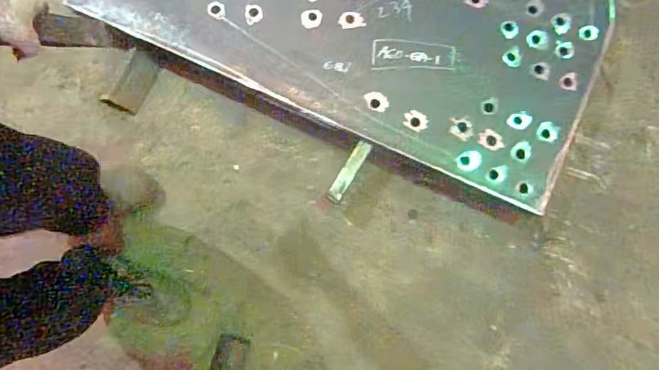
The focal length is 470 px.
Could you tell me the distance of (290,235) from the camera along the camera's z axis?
1.109m

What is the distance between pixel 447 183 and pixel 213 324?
632 mm

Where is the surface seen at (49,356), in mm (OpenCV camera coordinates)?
(-580, 356, 1006)

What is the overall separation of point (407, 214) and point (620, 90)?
64.4cm

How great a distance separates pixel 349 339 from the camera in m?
1.075

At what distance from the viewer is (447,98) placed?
104.7 centimetres

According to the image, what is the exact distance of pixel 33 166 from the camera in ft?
2.136

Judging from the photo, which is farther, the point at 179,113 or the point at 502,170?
the point at 179,113

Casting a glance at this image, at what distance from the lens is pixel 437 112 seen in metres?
1.042

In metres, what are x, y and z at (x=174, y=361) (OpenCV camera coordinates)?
(-0.337, 0.383, 1.043)

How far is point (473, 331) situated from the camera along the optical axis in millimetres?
1031

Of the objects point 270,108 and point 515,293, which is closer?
point 515,293

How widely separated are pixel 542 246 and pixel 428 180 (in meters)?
0.310

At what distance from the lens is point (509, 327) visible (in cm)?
102.5

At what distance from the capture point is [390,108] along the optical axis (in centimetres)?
104.5

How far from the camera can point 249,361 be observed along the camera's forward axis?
3.469 ft

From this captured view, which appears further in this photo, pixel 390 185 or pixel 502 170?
pixel 390 185

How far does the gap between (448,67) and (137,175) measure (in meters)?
0.791

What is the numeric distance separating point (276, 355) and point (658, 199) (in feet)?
3.172

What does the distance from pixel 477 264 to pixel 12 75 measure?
121.2 centimetres

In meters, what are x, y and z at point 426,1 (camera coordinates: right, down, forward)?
(0.234, -0.442, 1.101)
